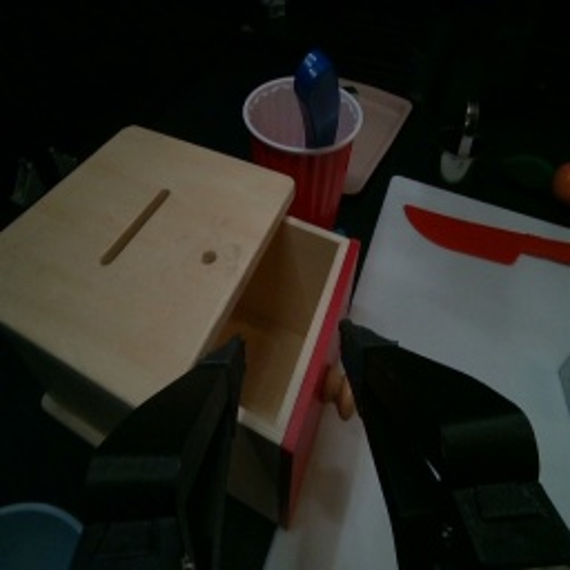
Prompt: Between the surface at (x=379, y=114) and the surface at (x=551, y=531), what's closest to the camera?
Response: surface at (x=551, y=531)

Prompt: Between the surface at (x=257, y=404) and the surface at (x=112, y=537), what's closest to the camera?
Response: surface at (x=112, y=537)

Prompt: Between the surface at (x=83, y=335) and the surface at (x=270, y=172), what's closest to the camera?
Response: surface at (x=83, y=335)

Prompt: Depth reading at the surface at (x=87, y=417) in mm? Just the number.
Response: 225

Prompt: What's the as-the-crow-flies distance from the surface at (x=87, y=417) to the surface at (x=379, y=114) in mm? Just the number.
Response: 447

Prompt: Find the distance between the surface at (x=83, y=335) and the surface at (x=257, y=404). [mm] Just the number.
Response: 124

Prompt: So how far is the surface at (x=112, y=537) from the surface at (x=551, y=531) in mm? Just the number.
Response: 85

